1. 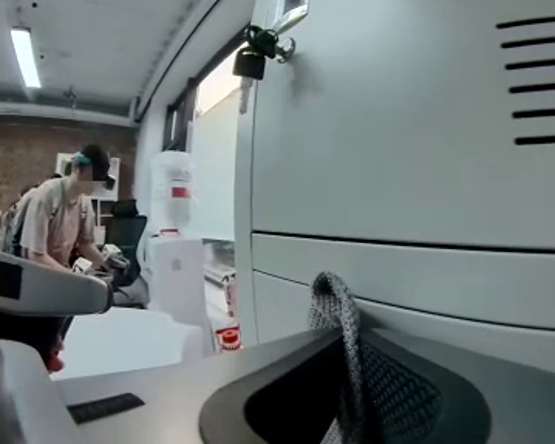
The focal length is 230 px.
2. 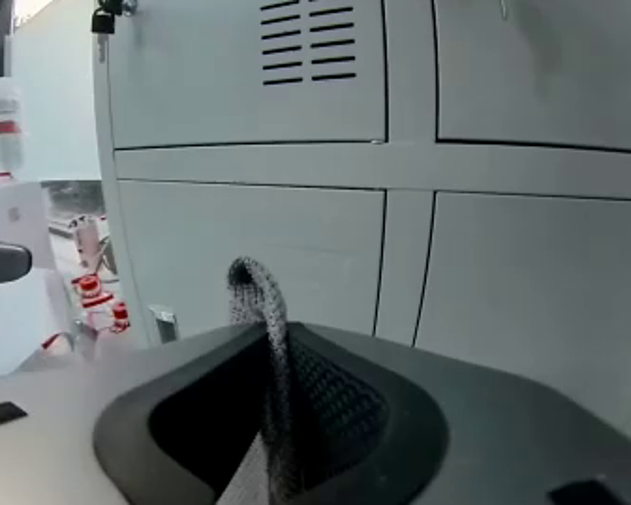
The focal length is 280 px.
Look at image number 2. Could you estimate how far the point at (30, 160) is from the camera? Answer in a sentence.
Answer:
Measured from the camera, the point at (30, 160) is 91.6 centimeters away.
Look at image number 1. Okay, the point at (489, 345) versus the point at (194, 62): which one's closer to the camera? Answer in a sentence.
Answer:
Of the point at (489, 345) and the point at (194, 62), nearest the camera position is the point at (489, 345).
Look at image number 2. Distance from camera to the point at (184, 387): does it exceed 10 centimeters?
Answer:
no
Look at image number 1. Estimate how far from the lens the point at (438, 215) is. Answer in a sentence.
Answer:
The camera sees the point at (438, 215) at a depth of 8.0 centimeters.
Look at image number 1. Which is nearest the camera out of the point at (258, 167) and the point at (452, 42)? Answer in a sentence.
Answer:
Of the point at (258, 167) and the point at (452, 42), the camera is closer to the point at (452, 42).
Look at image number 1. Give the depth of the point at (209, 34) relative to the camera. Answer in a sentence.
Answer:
The point at (209, 34) appears at a camera distance of 200.1 centimeters.
